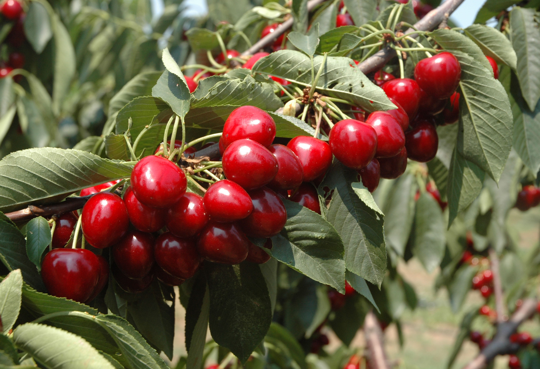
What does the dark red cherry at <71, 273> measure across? Roughly 2.5 cm
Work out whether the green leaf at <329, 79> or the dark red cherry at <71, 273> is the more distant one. The green leaf
